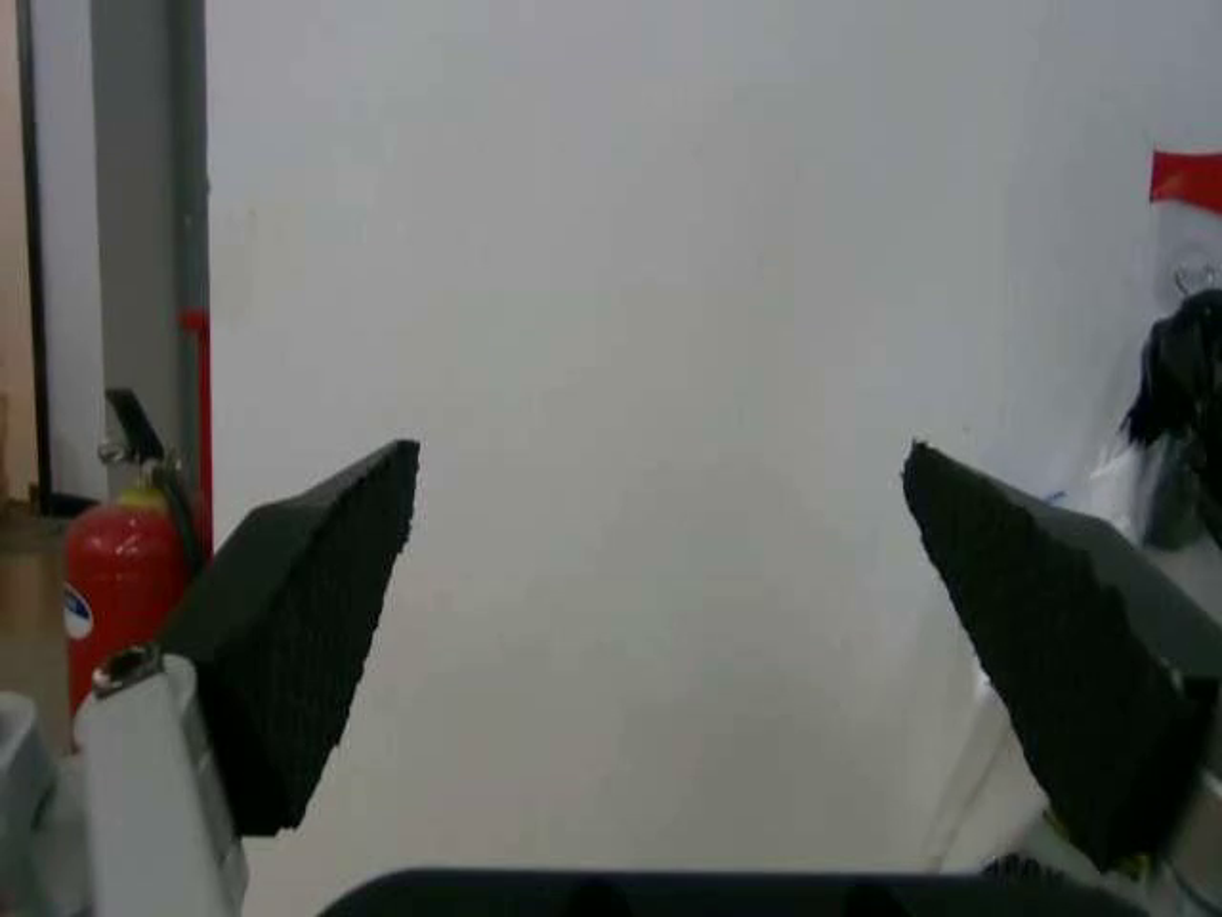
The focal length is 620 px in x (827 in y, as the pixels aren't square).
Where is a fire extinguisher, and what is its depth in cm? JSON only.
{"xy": [134, 554], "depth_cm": 59.6}
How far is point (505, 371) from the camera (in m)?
0.522
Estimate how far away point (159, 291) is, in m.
2.470
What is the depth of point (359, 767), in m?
0.579
